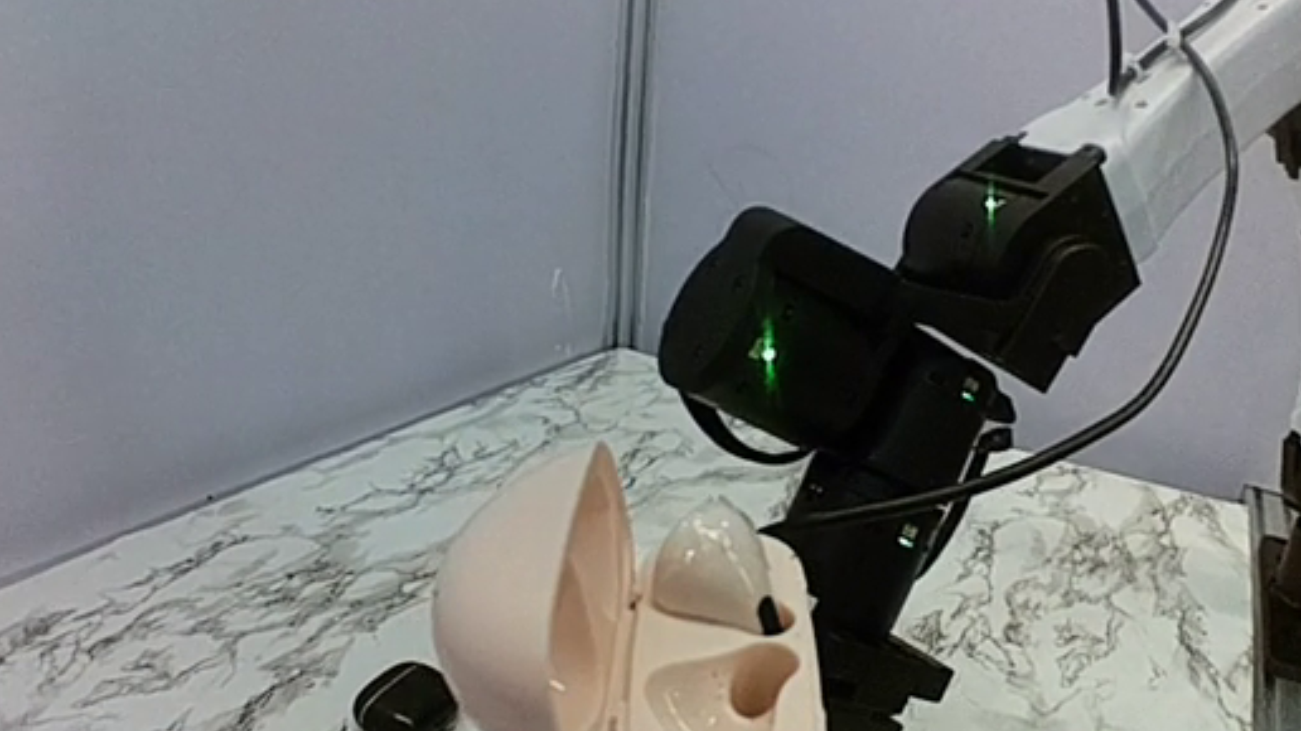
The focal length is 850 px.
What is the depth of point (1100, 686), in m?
0.437
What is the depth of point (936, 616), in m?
0.513
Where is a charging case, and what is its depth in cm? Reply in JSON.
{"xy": [578, 676], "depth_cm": 7.8}
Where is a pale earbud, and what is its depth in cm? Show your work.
Pixel: (712, 575)
Endpoints: (661, 549), (766, 573)
Apparent size = sqrt((766 - 661)**2 + (573 - 549)**2) = 108 px
Actual size ~ 1.2 cm
Depth = focal length * actual size / apparent size = 850 * 1.2 / 108 = 9.4 cm
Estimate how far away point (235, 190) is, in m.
0.582
